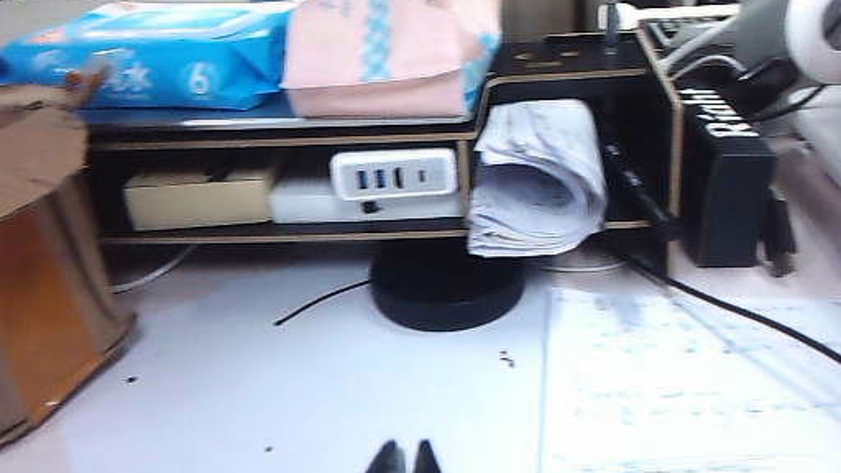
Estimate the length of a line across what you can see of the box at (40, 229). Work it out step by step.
True size ≈ 17.6 cm
Edges: (40, 89), (40, 421)
Size in the image = 421 - 89 = 332 px
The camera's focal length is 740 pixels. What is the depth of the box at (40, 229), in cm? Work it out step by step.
Depth = focal length · true size / size in the image = 740 · 17.6 / 332 = 39.2 cm
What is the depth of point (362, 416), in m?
0.382
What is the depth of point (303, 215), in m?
0.487
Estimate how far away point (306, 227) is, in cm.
48.6
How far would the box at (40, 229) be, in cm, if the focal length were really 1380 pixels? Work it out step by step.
Depth = focal length · true size / size in the image = 1380 · 17.6 / 332 = 73.2 cm
